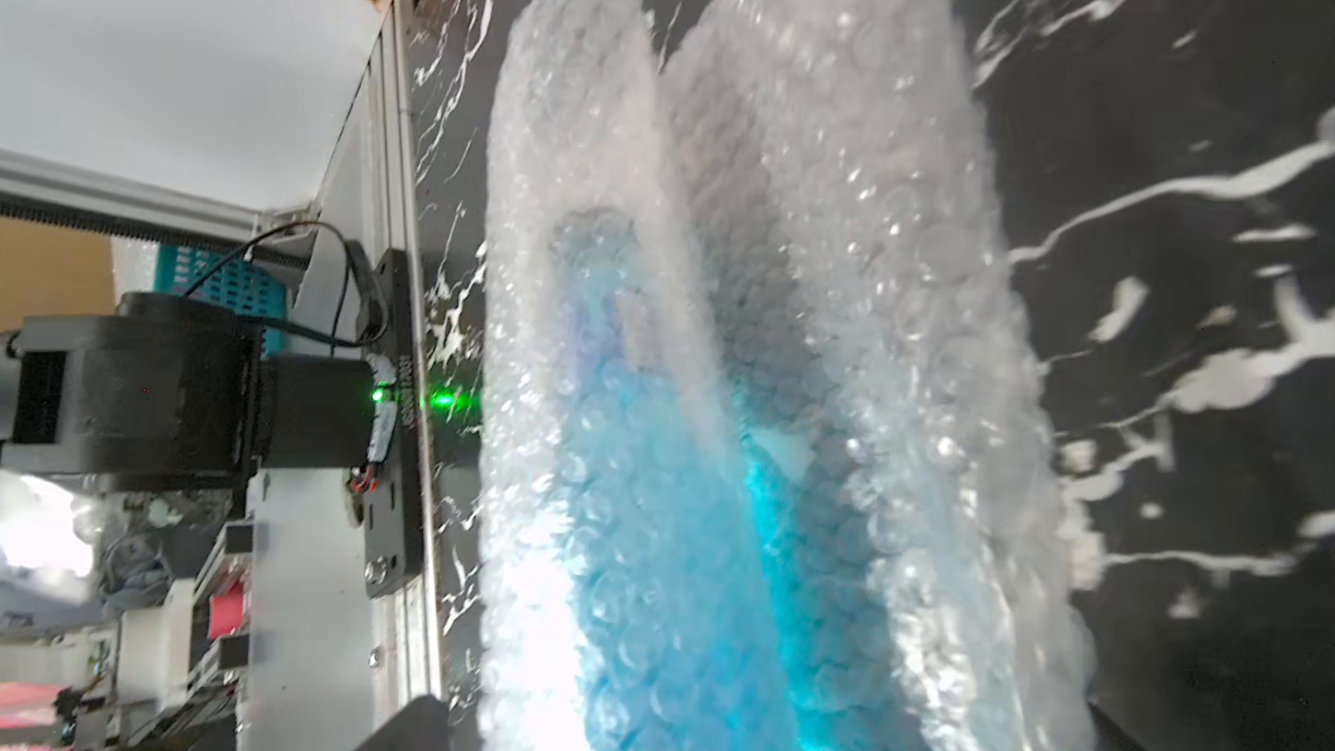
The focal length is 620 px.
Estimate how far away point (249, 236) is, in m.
0.646
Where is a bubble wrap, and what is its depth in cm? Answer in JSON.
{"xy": [872, 662], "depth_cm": 13.3}
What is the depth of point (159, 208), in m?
0.602
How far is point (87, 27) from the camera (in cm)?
45.4
